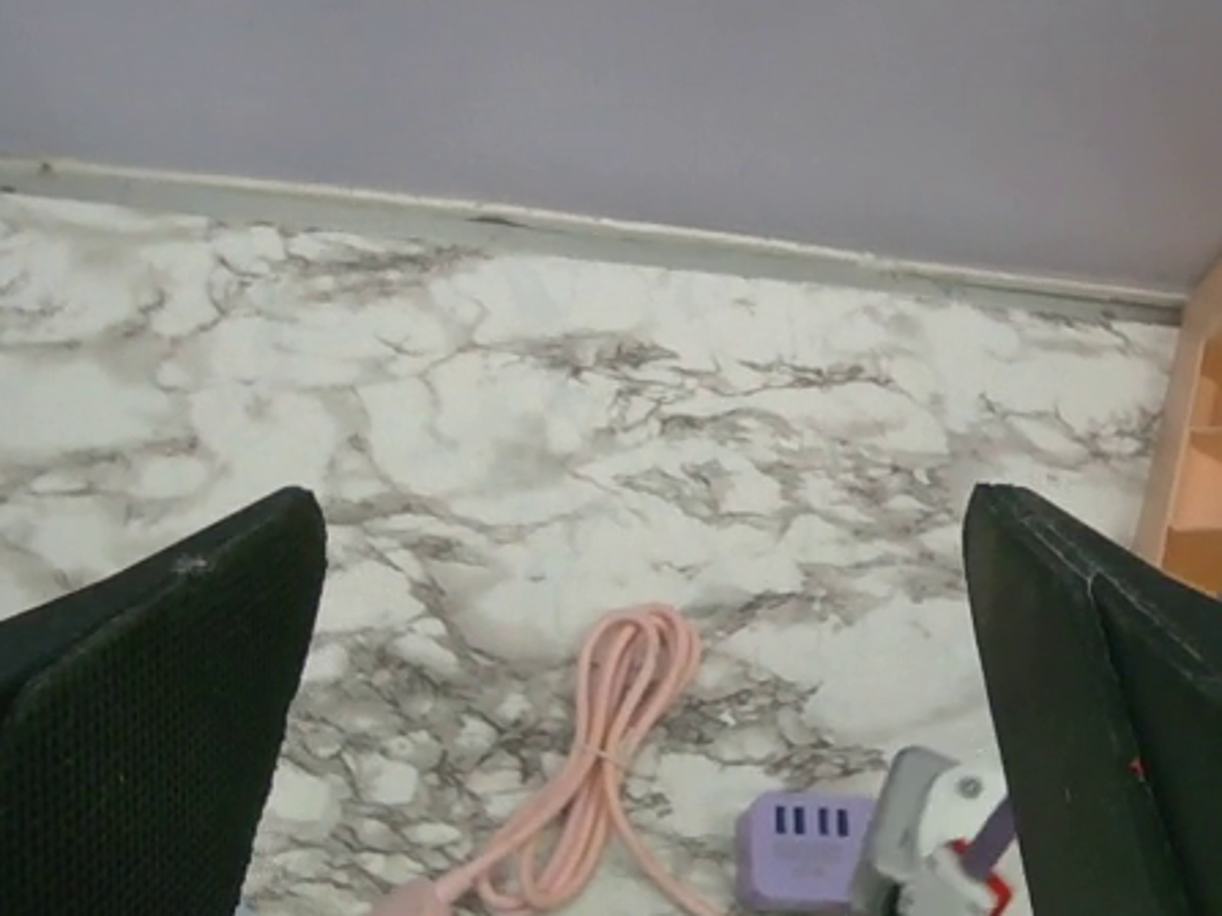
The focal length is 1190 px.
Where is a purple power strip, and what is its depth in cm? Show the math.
Position in the image: (799, 829)
Edge pixels: (800, 915), (806, 795)
Size in pixels = √((806 − 800)² + (915 − 795)²) = 120 px
Physical size ≈ 5.4 cm
Depth = focal length × physical size / size in pixels = 1190 × 5.4 / 120 = 53.5 cm
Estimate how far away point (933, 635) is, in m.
0.68
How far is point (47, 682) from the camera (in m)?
0.09
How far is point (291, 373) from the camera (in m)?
0.69
